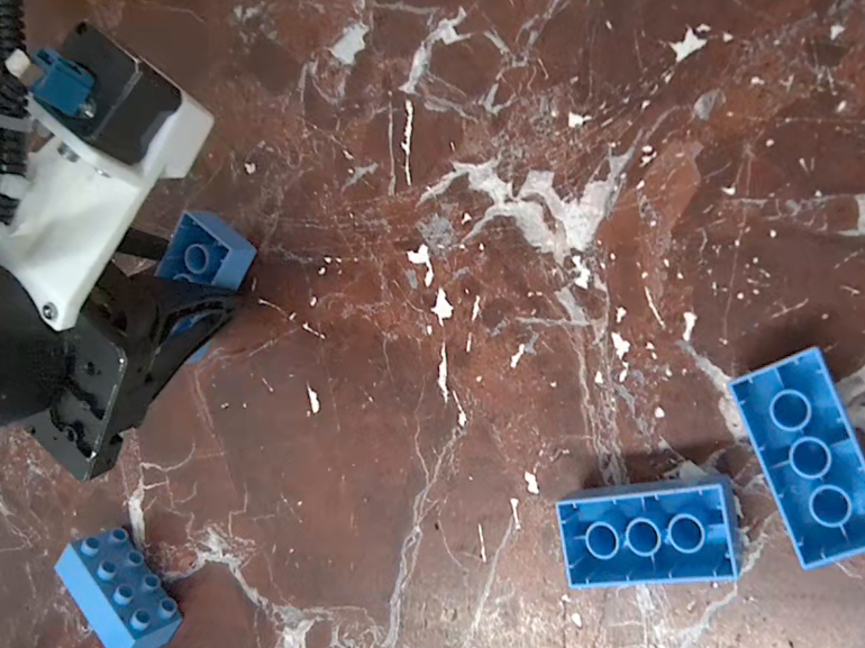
Find the true width of the blue brick @ [795, 420]. Report lengths in centimeters. Somewhere near 3.3 centimeters.
Distance, the blue lego @ [646, 532] to the blue brick @ [795, 420] (centimeters)? Roughly 6.8 centimeters in a straight line.
please estimate depth for the blue lego @ [646, 532]
Report lengths in centimeters. The blue lego @ [646, 532] sits about 28.7 centimeters away.
